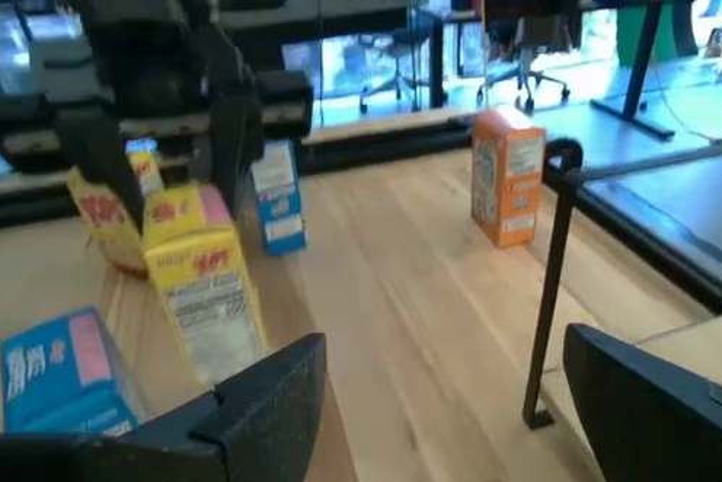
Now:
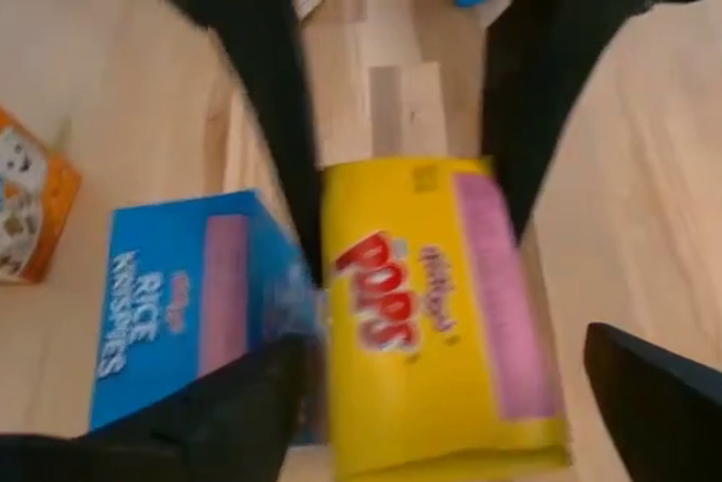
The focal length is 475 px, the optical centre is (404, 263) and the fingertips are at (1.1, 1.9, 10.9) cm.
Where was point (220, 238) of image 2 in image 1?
[79, 323]
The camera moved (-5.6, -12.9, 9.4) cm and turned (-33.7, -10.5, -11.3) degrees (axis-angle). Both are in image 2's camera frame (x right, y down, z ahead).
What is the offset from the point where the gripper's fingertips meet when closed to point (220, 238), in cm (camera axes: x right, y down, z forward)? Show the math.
In image 1: (79, 323)
Lens distortion: small
Corrected for the turn = (79, 323) rotated by (33.7, 10.5, 11.3) degrees = (183, -26)
Disparity in y = -26 − 238 = -264 px
Pixels from centre = -26 − 263 = -289 px
Depth = (focal length × move down − pixels from centre × move ahead) ÷ disparity = (475 × (-12.9) − (-289) × 9.4) ÷ (-264) = (-6127.5 − (-2716.6)) ÷ (-264) = -3410.9 ÷ (-264) = 12.9 cm
Right of the camera = (x − centre x) × depth ÷ focal length = (220 − 404) × 12.9 ÷ 475 = -5.0 cm
Down from the camera = (y − centre y) × depth ÷ focal length = (238 − 263) × 12.9 ÷ 475 = -0.7 cm
From the fingertips = (right, down, depth) − fingertips = (-5.0, -0.7, 12.9) − (1.1, 1.9, 10.9) = (-6.1, -2.6, 2.0) cm
Would closing now pinch that exact spot? no
